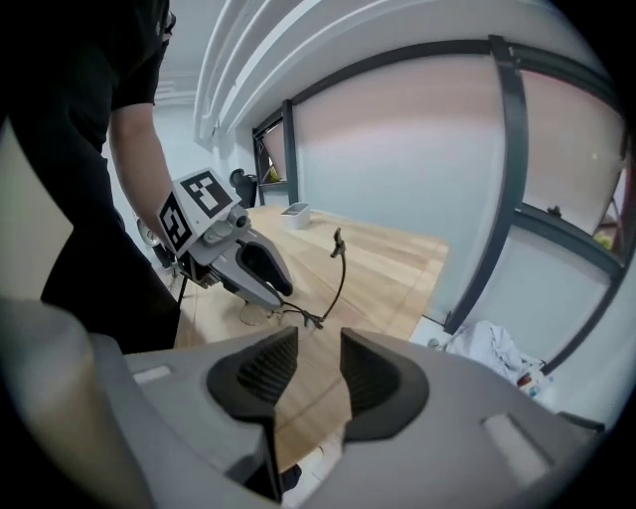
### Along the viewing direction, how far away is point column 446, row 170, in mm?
626 millimetres or so.

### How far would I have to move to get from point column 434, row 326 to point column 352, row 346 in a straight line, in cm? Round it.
I'd say 127 centimetres.

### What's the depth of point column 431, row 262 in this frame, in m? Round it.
Its depth is about 0.35 metres.

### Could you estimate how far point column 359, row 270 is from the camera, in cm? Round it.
It's about 33 centimetres away.

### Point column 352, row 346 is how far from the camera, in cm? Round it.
I'd estimate 9 centimetres.

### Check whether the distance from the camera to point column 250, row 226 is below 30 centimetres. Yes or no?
yes

